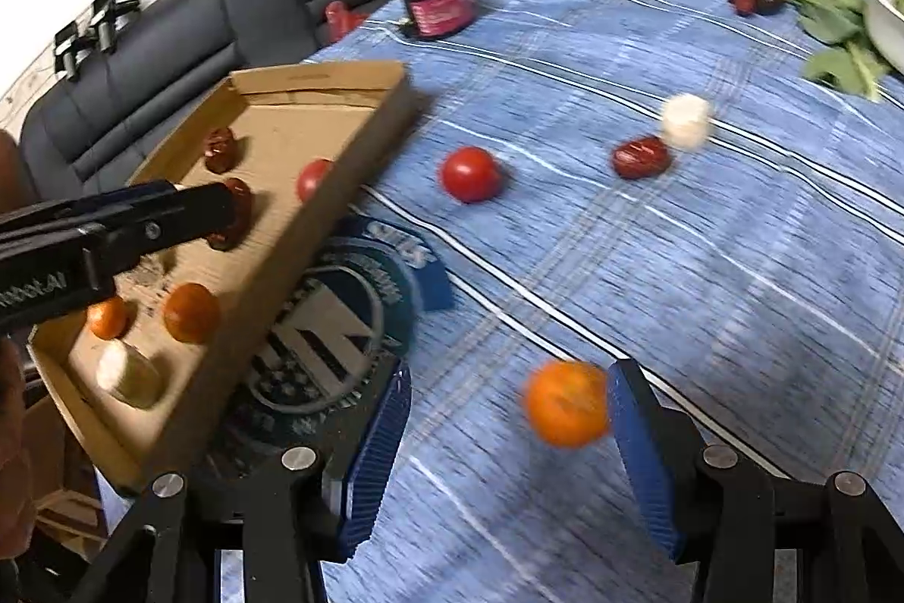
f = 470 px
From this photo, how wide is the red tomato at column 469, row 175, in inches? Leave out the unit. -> 1.2
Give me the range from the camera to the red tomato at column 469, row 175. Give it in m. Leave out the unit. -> 0.235
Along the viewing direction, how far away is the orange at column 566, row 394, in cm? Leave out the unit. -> 15.2
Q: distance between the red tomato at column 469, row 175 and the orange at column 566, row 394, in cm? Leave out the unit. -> 12.6
